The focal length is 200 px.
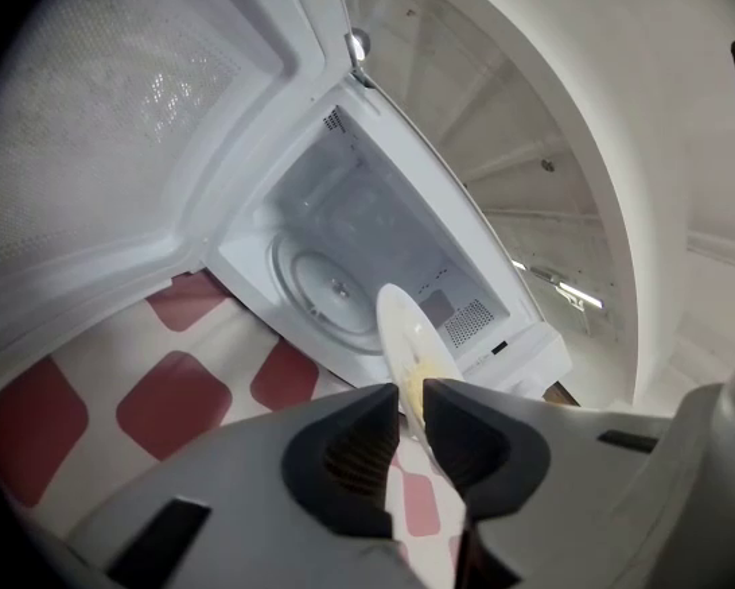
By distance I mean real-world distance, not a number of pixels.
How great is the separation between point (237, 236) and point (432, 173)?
0.208 m

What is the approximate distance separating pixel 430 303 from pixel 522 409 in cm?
31.5

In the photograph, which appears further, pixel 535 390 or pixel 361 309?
pixel 361 309

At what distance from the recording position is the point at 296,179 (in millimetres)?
266

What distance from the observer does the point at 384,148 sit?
142mm

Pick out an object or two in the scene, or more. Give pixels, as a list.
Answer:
- plate (403, 328)

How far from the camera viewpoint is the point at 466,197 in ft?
0.501

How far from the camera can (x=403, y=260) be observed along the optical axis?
437 millimetres

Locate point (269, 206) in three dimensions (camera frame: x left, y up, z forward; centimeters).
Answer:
(13.8, 11.8, 26.0)

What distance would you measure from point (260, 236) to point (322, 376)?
19.2 centimetres

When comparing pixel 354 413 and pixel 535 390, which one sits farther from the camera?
pixel 535 390

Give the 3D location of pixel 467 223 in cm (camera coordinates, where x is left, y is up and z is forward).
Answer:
(-9.0, 6.5, 16.2)

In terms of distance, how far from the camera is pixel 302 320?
0.725 ft

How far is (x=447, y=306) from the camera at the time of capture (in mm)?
314

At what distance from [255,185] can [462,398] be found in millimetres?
217

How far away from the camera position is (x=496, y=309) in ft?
0.734

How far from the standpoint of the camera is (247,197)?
0.165 metres

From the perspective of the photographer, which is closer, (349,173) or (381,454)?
(381,454)
